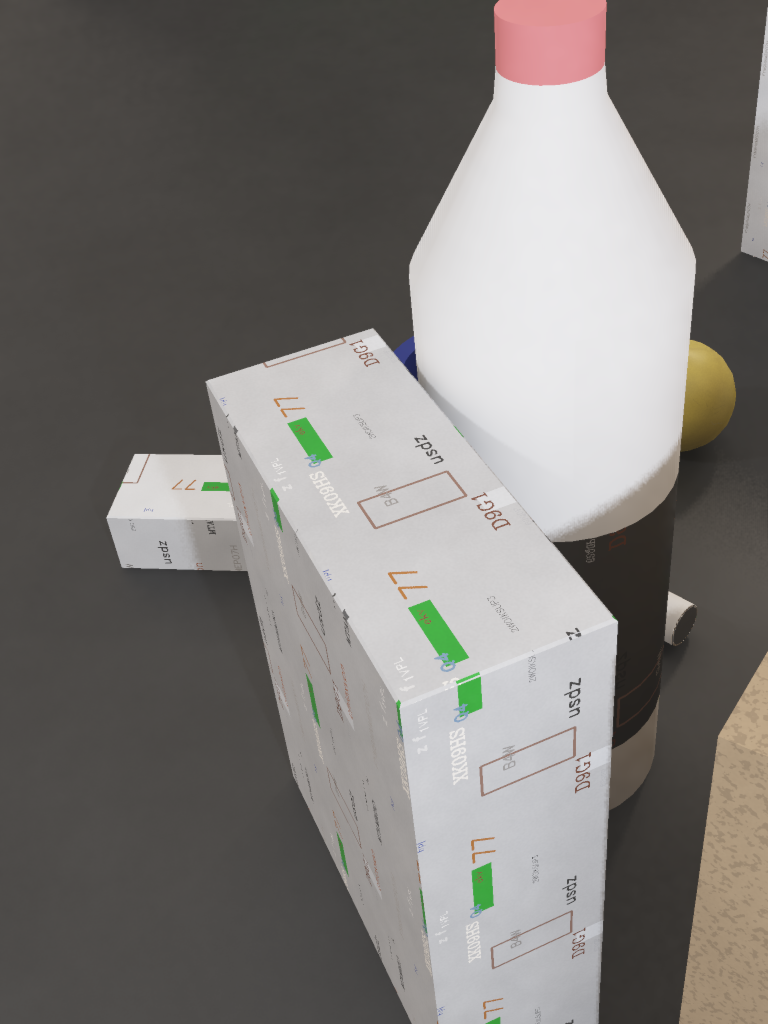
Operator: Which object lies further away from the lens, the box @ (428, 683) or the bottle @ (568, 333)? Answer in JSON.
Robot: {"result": "bottle"}
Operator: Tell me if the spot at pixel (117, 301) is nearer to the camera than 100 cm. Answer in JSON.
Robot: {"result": true}
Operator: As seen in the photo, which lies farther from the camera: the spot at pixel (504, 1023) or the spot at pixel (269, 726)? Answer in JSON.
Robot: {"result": "spot at pixel (269, 726)"}
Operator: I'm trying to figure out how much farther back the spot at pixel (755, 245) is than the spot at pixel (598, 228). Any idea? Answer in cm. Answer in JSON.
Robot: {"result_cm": 46.4}
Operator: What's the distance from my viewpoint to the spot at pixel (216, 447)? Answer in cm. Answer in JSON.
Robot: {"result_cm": 71.7}
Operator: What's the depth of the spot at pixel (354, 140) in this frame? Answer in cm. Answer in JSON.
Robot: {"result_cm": 100.7}
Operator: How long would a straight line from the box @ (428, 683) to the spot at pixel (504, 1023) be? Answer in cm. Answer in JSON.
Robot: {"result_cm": 17.4}
